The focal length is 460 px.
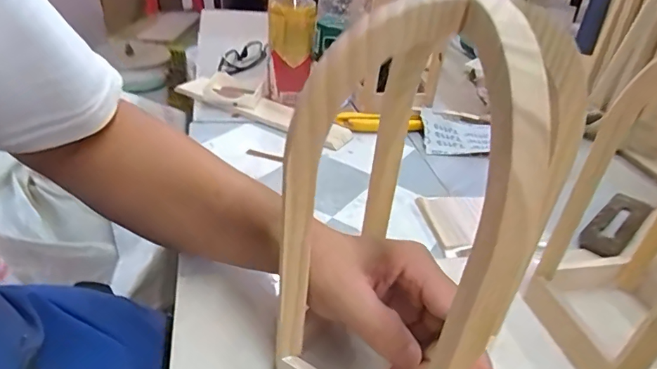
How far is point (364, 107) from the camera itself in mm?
335

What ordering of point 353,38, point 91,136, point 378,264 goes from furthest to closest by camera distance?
point 91,136, point 378,264, point 353,38

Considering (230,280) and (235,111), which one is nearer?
(230,280)

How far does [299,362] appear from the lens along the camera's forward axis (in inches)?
11.47

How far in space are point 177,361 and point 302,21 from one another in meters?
0.499

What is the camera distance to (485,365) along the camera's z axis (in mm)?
243

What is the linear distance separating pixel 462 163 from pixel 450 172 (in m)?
0.033

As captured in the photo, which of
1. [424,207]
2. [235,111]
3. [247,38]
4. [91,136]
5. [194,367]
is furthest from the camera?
[247,38]

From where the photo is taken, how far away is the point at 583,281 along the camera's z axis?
0.411 meters

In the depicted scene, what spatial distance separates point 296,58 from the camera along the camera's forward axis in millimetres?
660

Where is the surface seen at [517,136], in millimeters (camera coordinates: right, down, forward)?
(67, -17, 162)

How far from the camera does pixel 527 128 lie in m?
0.161

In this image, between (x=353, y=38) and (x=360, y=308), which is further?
(x=360, y=308)

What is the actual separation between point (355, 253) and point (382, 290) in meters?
0.029

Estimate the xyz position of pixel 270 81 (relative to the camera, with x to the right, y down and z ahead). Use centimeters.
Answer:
(-8.3, -14.8, 68.7)

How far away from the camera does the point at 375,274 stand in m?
0.280

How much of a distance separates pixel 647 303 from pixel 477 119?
404 millimetres

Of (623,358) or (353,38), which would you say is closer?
(353,38)

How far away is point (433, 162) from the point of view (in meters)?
0.613

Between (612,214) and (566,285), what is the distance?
0.178 m

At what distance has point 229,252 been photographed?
0.354 m

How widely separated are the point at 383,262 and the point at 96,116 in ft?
0.821

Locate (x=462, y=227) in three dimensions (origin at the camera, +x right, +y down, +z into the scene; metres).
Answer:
(0.141, 0.046, 0.476)
